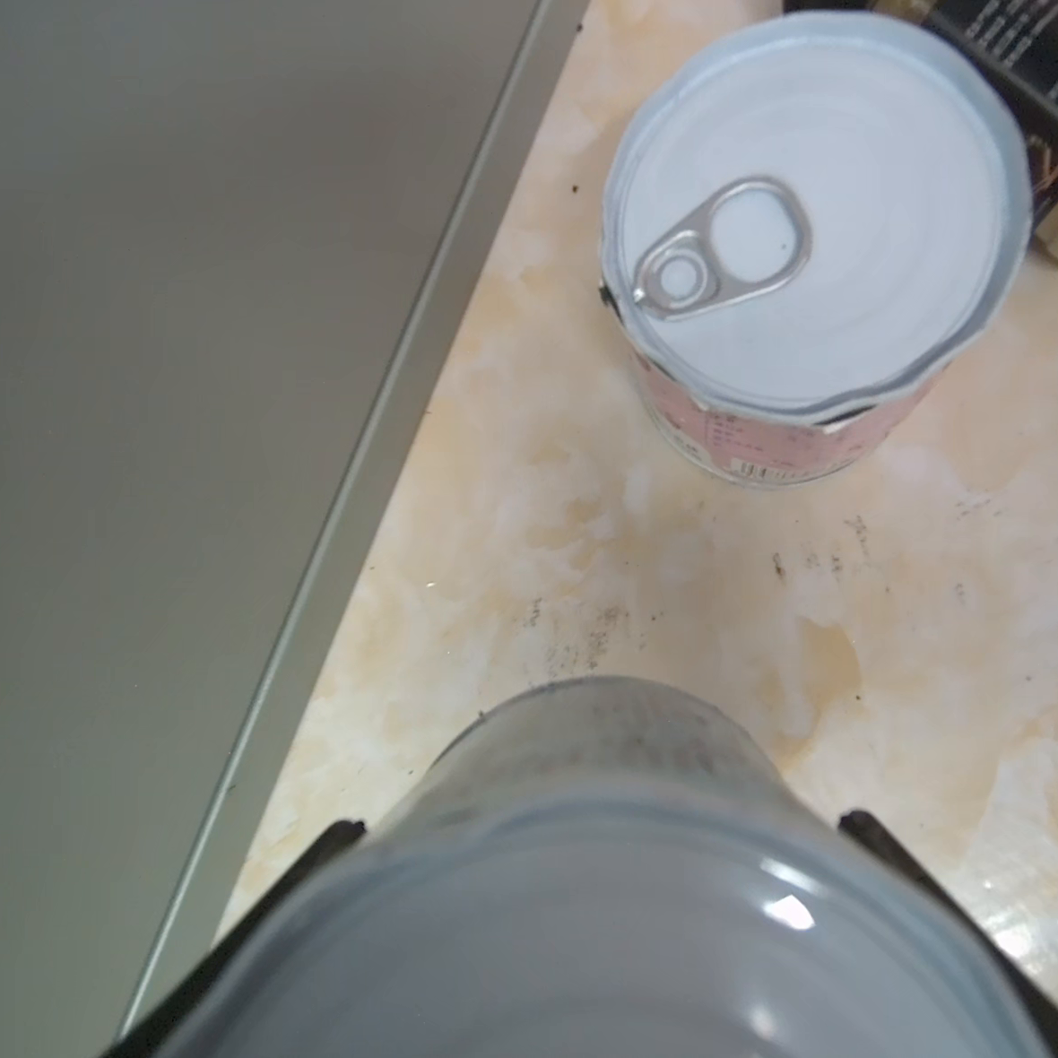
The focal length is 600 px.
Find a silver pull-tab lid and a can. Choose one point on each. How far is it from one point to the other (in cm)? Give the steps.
Silver pull-tab lid: pixel (683, 281), depth ≈ 11.3 cm
Can: pixel (820, 192), depth ≈ 11.1 cm
Offset in the image plane ≈ 2.9 cm
Depth offset = 11.3 - 11.1 = 0.2 cm
Straight-line distance = sqrt(offset in the image plane^2 + depth offset^2) = sqrt(2.9^2 + 0.2^2) = 2.9 cm
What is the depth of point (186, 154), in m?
0.100
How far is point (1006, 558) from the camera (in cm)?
15.0
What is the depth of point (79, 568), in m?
0.105
